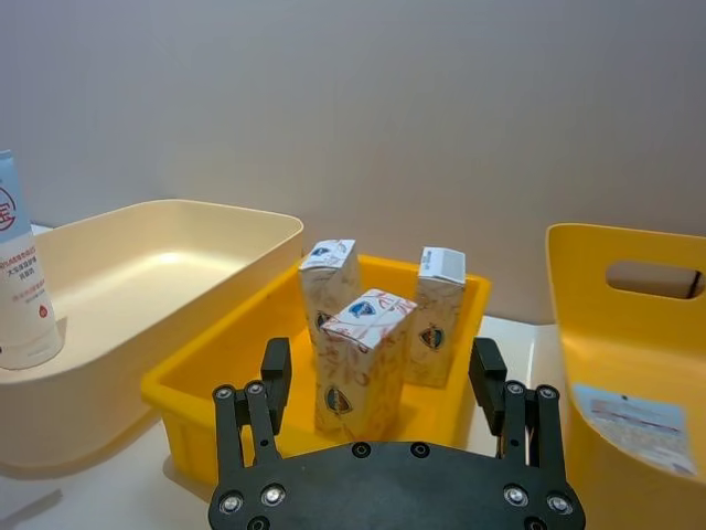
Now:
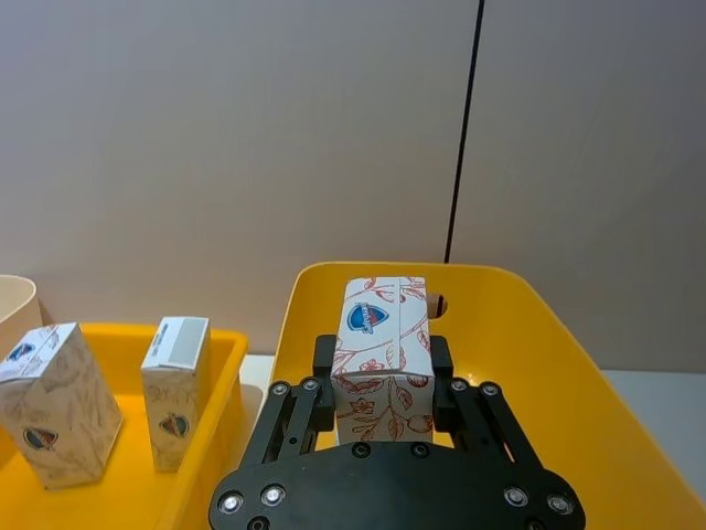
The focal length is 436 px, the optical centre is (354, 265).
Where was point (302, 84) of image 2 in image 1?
[581, 42]
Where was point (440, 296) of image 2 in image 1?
[697, 273]
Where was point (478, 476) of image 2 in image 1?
on the gripper
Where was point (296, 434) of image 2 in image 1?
on the gripper
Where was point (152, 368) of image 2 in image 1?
[427, 277]
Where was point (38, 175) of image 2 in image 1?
[323, 129]
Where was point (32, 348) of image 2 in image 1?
[328, 250]
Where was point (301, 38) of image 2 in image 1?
out of view
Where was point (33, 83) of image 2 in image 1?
[339, 51]
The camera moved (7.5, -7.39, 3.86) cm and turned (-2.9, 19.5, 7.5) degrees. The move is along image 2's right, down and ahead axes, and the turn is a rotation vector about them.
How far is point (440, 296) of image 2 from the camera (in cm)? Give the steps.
In image 1: (697, 273)
Lens distortion: small
With the camera's turn undone = (697, 273) rotated by (2.9, -19.5, -7.5) degrees = (500, 223)
Parallax in y = 223 - 296 = -73 px
Pixels from centre = 223 - 265 = -42 px
Depth = (focal length * move down - pixels from centre * move ahead) / parallax = (436 * (-7.39) - (-42) * 3.86) / (-73) = (-3222.04 - (-162.12)) / (-73) = -3059.92 / (-73) = 41.9 cm
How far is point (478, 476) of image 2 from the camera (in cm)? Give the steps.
In image 1: it moves with the camera, so can't triangulate
Estimated depth ~ 11.2 cm
